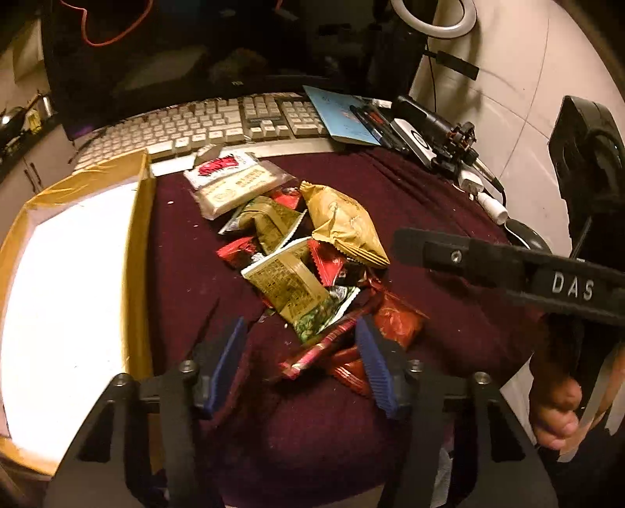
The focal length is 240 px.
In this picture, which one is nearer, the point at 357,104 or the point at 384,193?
the point at 384,193

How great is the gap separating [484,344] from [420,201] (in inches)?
7.00

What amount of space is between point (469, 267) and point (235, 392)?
0.142 m

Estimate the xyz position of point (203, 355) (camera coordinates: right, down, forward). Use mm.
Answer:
(-38, 38, 83)

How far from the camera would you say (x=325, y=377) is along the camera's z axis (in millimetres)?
137

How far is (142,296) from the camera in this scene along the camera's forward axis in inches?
5.49

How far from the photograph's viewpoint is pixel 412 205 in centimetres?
25.5

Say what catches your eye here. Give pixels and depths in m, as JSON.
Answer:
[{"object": "green packet", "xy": [289, 281], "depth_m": 0.151}, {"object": "keyboard", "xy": [219, 121], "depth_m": 0.304}, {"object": "maroon cloth", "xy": [430, 188], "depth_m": 0.273}, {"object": "yellow bag", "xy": [344, 227], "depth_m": 0.164}, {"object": "white packet", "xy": [227, 172], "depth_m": 0.220}, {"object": "thin pink-red wrapper", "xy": [316, 350], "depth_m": 0.129}]

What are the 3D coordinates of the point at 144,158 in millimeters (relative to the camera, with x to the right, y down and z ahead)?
(-179, -113, 215)

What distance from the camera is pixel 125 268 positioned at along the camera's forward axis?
0.121m

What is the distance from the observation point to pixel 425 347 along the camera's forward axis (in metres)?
0.152

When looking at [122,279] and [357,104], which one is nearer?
[122,279]

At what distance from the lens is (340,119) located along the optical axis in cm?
32.3

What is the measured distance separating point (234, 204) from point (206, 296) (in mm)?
83

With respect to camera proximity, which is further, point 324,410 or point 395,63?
point 395,63

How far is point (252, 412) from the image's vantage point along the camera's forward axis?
120 millimetres

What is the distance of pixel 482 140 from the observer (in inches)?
11.15

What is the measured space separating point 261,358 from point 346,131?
0.306 metres
